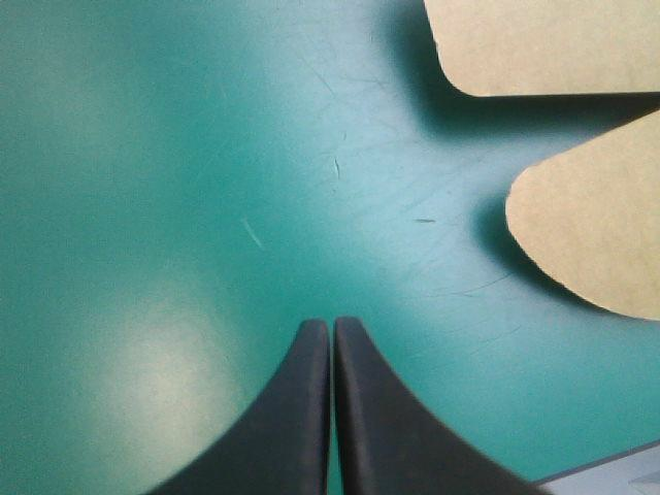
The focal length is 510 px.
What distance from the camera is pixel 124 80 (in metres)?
0.273

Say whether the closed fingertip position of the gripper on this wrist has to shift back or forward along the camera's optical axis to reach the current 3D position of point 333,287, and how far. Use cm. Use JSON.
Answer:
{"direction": "forward", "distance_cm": 13.4}

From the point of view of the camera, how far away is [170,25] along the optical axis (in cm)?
27.3

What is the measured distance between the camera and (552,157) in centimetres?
24.0

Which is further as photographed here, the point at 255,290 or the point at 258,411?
the point at 255,290

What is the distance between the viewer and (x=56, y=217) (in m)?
0.269

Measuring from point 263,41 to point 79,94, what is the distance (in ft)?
0.334

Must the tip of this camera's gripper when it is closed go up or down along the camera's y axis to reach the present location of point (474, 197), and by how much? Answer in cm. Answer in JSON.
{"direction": "up", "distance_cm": 4.4}

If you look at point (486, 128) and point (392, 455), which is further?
point (486, 128)

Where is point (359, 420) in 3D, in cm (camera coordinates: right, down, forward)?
(0.5, 2.9, 7.6)

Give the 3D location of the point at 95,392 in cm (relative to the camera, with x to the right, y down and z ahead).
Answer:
(-11.6, 8.6, 25.9)

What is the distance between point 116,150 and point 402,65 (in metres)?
0.156

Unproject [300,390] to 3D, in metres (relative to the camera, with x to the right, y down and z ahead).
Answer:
(-0.004, 0.028, 0.085)

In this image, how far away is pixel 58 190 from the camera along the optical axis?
0.270 meters

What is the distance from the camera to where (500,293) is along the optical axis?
24.7 cm

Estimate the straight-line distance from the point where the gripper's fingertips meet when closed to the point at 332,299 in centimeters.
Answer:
13.4

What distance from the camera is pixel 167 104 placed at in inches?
10.61

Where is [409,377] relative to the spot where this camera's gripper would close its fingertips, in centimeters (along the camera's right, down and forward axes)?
(3.9, 4.3, 12.5)

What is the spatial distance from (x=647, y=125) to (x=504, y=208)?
7.1 cm

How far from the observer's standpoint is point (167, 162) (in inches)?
10.50

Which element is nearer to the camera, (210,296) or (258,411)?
(258,411)

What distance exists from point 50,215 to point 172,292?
0.078m

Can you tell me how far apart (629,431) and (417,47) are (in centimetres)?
20.7

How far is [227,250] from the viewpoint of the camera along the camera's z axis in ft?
0.853
